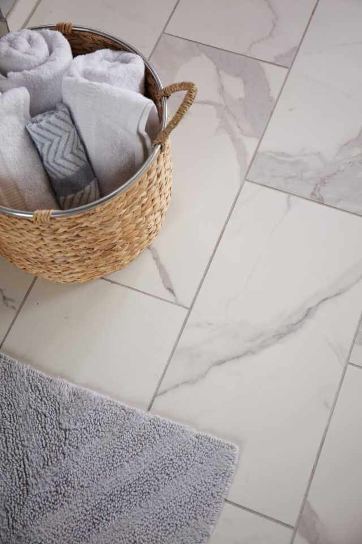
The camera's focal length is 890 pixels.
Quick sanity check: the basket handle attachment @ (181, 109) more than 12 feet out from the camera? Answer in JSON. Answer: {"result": false}
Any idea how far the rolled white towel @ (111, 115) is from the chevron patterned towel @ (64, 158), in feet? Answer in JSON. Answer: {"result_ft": 0.4}
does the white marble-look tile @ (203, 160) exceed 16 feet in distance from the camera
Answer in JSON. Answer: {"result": false}
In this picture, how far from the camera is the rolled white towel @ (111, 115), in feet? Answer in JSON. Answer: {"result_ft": 5.2}
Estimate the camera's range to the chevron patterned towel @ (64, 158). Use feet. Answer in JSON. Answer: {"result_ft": 5.4}
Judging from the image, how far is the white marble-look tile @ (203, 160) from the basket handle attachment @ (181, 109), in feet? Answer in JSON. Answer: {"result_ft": 1.4}
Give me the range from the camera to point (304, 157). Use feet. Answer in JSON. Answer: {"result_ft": 6.3}
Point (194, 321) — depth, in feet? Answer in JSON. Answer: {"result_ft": 5.9}
